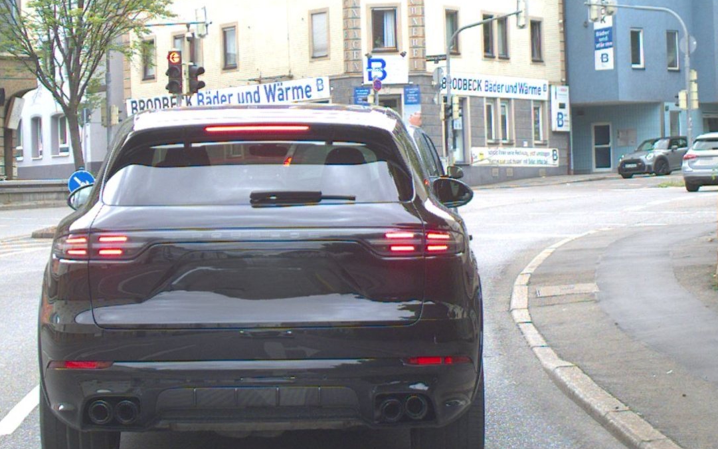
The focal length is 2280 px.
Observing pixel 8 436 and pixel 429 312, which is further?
pixel 8 436

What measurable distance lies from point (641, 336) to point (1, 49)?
55.9 m

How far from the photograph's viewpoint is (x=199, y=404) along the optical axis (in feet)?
30.1

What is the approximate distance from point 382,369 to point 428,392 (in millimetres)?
228

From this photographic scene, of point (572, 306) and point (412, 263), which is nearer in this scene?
point (412, 263)

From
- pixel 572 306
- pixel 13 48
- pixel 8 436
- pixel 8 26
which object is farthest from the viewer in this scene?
pixel 8 26

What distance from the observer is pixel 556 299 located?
19.9 m

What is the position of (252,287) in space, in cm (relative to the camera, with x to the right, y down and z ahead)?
(-43, 25, 921)

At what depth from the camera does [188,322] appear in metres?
9.24

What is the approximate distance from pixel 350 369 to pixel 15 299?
41.1 feet

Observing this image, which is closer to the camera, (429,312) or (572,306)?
(429,312)

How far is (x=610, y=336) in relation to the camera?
16.8 meters

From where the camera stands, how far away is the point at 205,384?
9.19 m

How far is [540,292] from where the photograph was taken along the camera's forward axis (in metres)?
20.7

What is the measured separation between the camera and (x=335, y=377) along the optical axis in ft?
30.1

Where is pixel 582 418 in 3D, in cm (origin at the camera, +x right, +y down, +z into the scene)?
(120, 104, 1232)

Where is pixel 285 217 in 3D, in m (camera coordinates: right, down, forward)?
(-0.30, -0.03, 9.33)

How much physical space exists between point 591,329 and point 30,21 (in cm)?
5534

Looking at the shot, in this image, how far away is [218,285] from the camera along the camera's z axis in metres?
9.26

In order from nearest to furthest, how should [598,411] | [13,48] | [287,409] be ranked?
[287,409], [598,411], [13,48]

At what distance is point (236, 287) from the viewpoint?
9.21 meters

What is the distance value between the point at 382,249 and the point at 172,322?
904 mm

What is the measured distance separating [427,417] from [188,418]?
992 mm
